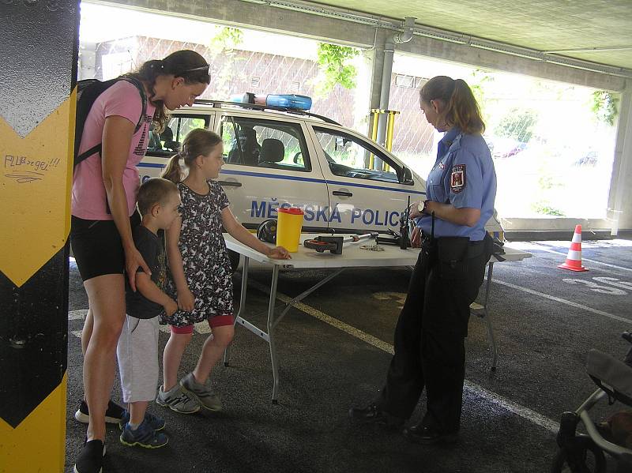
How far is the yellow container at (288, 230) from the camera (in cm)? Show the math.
Edge pixels: (293, 207), (290, 253)
Actual size ≈ 28.7 cm
Size in pixels = √((293 - 290)² + (253 - 207)²) = 46 px
Focal length ≈ 620 px
Distance from the camera = focal length · actual size / size in pixels = 620 · 28.7 / 46 = 386.8 cm
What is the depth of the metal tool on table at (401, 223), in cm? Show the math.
Edge pixels: (410, 198), (375, 242)
Actual size ≈ 40.5 cm
Size in pixels = √((410 - 375)² + (242 - 198)²) = 56 px
Distance from the camera = focal length · actual size / size in pixels = 620 · 40.5 / 56 = 448.4 cm
